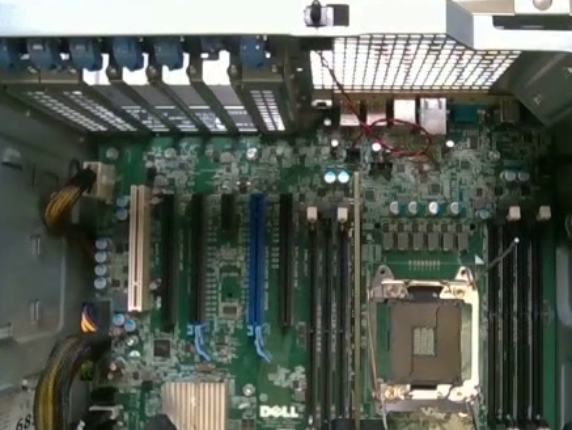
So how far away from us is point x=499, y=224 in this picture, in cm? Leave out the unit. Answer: 33.8
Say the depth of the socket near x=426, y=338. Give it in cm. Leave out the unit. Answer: 34.9
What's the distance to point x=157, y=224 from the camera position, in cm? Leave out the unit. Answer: 37.3
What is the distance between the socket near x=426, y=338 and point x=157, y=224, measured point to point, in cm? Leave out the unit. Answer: 20.5
